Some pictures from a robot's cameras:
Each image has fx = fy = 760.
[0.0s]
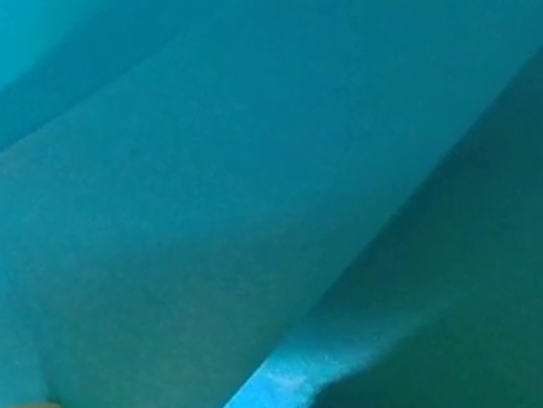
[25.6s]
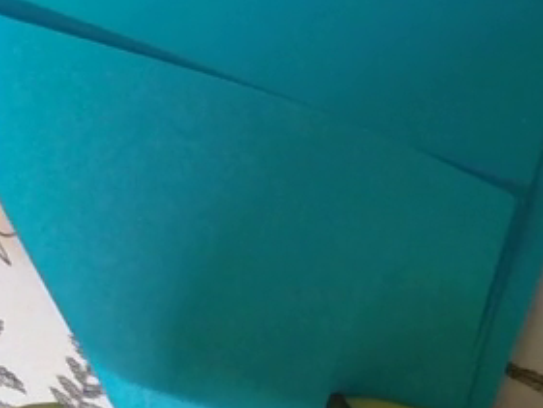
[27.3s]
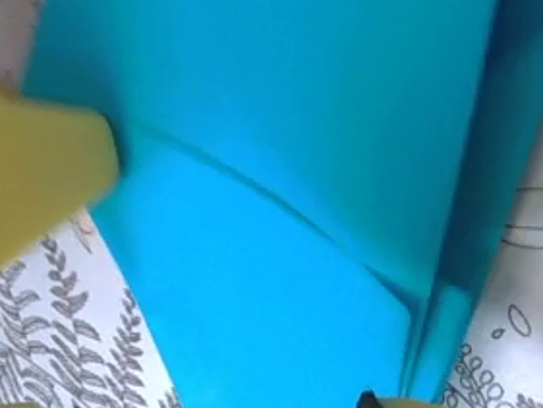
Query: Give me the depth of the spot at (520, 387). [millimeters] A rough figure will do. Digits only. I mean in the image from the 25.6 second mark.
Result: 86
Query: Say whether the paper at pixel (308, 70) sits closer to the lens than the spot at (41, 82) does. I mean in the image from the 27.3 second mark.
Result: Yes
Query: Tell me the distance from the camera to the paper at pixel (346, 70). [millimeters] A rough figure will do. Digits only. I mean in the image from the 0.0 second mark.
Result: 68
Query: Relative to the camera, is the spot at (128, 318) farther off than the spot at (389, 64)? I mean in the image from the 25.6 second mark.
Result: Yes
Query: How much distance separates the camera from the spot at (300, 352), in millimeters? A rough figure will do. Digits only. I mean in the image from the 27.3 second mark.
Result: 140
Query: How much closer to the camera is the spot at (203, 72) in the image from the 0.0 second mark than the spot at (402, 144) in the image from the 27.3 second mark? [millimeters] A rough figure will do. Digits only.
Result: 43
